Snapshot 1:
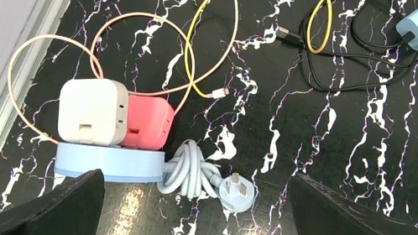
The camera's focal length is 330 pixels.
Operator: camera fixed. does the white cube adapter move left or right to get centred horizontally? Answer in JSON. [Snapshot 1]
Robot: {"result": "right"}
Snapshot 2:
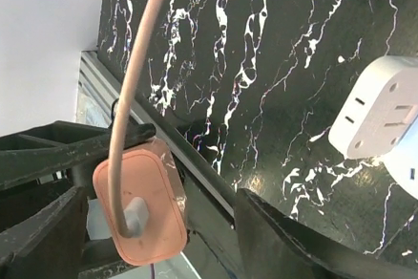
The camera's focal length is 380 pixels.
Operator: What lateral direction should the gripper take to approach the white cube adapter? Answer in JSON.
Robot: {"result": "right"}
